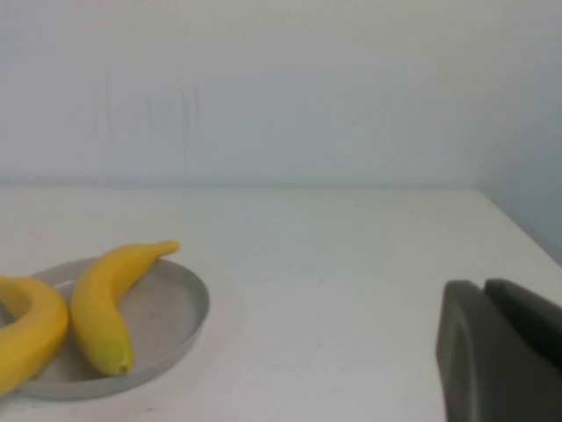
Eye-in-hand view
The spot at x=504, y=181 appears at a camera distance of 29.3 inches.
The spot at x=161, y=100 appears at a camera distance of 26.3 inches.
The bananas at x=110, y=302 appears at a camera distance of 15.6 inches.
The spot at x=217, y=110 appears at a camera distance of 26.6 inches.
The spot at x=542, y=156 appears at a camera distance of 28.7 inches.
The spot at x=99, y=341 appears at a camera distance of 14.3 inches.
